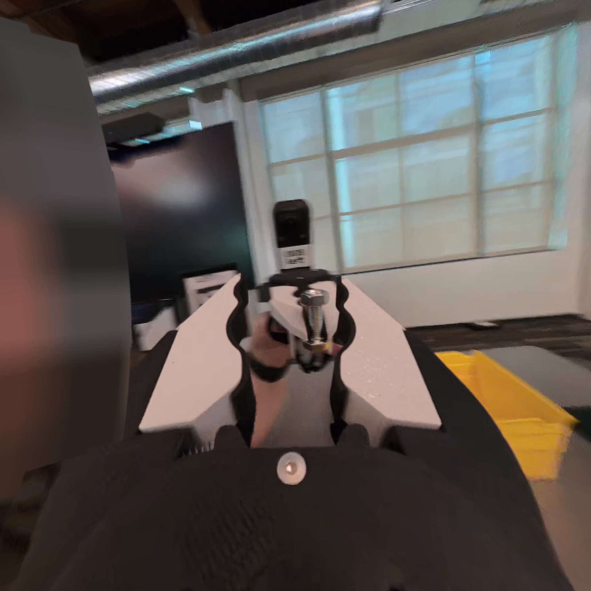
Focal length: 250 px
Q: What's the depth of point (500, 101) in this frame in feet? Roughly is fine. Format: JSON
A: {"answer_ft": 8}
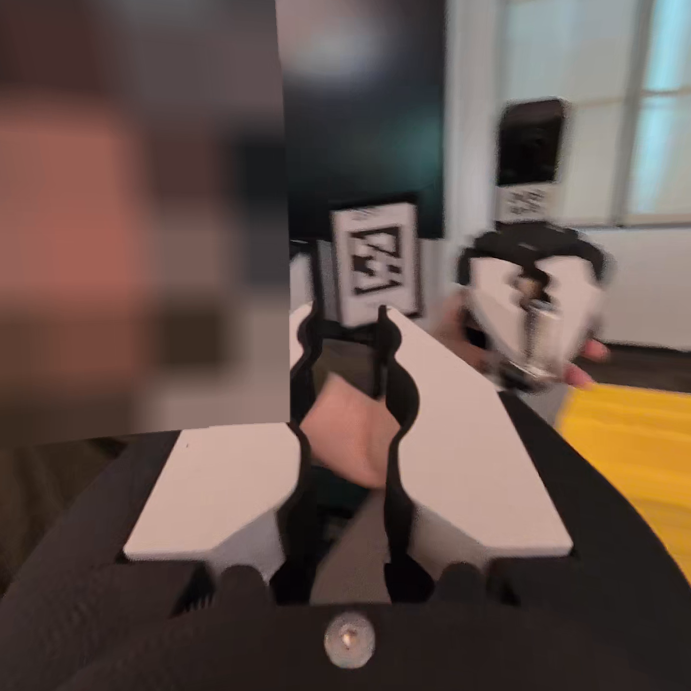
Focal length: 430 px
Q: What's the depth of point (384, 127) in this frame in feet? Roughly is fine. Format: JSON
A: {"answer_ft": 5}
